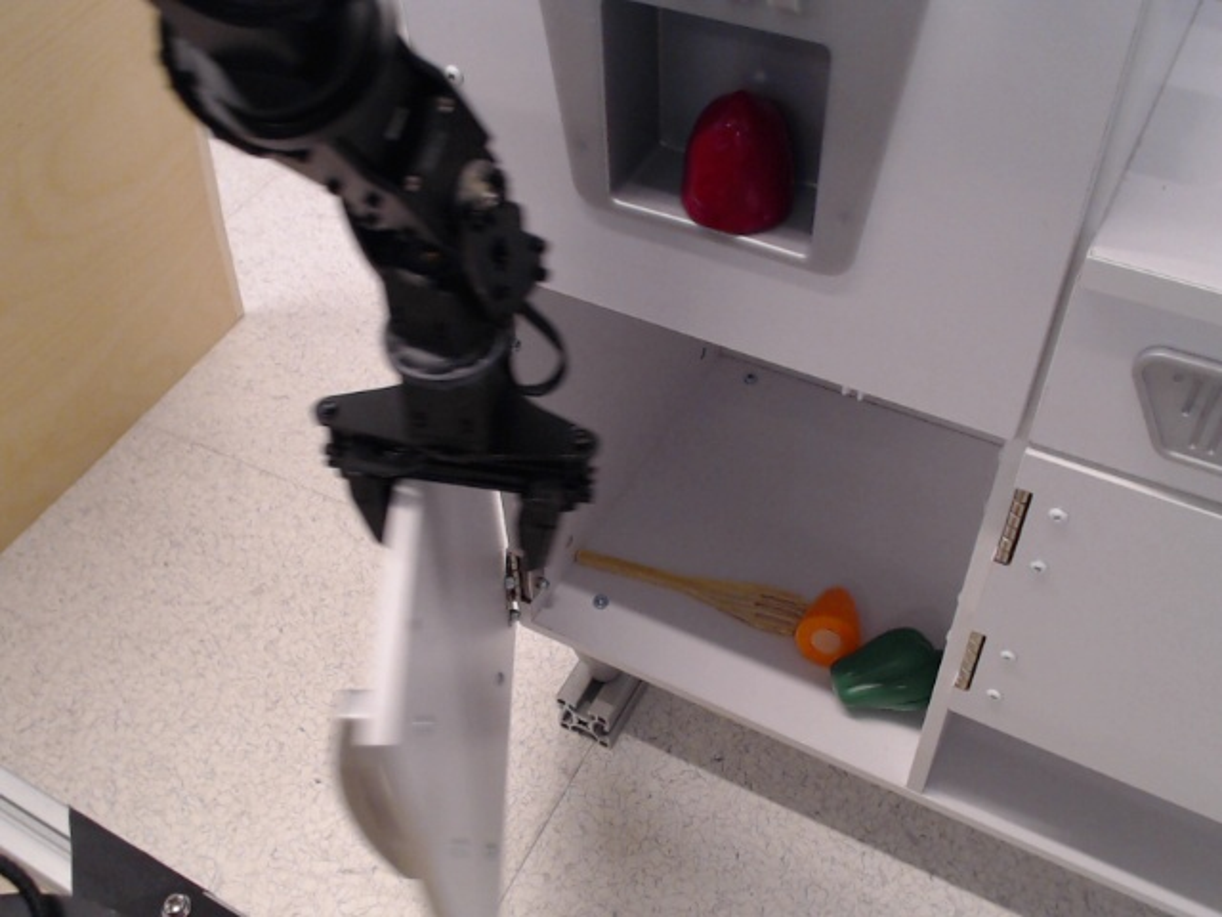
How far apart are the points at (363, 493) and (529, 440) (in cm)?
6.9
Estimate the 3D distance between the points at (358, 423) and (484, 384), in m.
0.06
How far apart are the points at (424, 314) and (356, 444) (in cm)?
8.3
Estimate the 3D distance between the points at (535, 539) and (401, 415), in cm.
6.9
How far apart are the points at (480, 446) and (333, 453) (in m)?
0.06
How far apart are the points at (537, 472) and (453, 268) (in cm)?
9.6
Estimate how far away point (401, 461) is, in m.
0.43
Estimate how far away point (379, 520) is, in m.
0.45
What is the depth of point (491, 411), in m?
0.41
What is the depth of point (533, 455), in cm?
41.0
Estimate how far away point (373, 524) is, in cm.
44.9
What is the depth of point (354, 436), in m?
0.43
